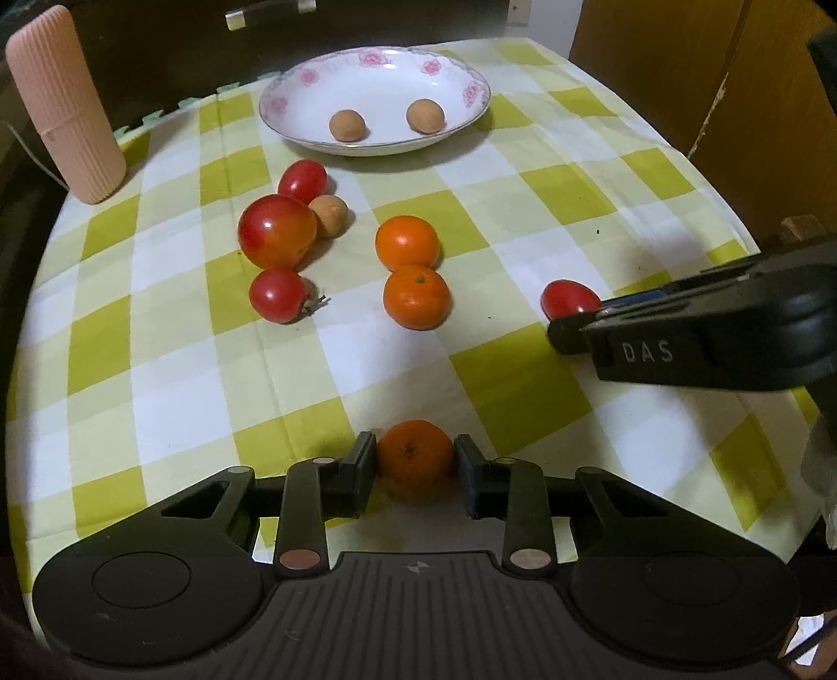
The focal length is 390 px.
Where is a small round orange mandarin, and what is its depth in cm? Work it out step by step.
Pixel: (414, 455)
Endpoints: (411, 420), (421, 499)
Size in the image = sqrt((421 - 411)^2 + (499 - 420)^2) = 80 px
True size: about 3.0 cm
Distance = focal length * true size / size in the image = 390 * 3.0 / 80 = 14.6 cm
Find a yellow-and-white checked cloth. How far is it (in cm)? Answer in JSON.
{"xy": [512, 377], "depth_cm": 19.0}
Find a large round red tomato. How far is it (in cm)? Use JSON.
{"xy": [276, 229], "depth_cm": 18.4}
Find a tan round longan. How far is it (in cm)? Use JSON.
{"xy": [328, 215], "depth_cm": 20.9}
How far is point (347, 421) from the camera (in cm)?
17.6
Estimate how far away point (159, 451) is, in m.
0.159
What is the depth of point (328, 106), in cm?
28.0
